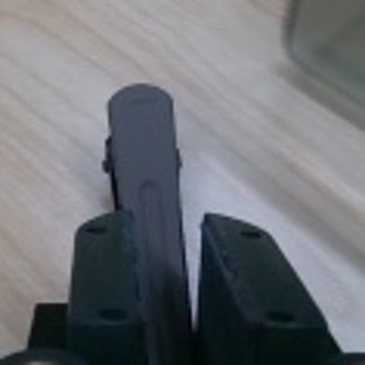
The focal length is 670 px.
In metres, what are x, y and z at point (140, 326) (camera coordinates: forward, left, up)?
(0.072, 0.005, -0.016)

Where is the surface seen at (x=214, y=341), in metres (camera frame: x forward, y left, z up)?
(0.084, -0.004, -0.020)

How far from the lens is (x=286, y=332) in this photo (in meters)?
0.071

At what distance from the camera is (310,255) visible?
4.80 inches

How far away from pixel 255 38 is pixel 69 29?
1.63 inches

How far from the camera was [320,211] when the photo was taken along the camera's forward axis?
0.419 ft

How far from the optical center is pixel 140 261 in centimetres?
9.7

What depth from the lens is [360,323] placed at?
4.51 inches

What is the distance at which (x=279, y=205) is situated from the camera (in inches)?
5.04

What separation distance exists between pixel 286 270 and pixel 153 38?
0.084m

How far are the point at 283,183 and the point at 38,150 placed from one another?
0.157 feet

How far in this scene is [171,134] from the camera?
10.9 cm

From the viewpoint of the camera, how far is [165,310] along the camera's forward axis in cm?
9.4

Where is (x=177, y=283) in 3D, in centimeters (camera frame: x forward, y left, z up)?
(9.6, 0.1, -1.5)

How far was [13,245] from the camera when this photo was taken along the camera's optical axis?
11.9cm

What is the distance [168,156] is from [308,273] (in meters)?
0.034
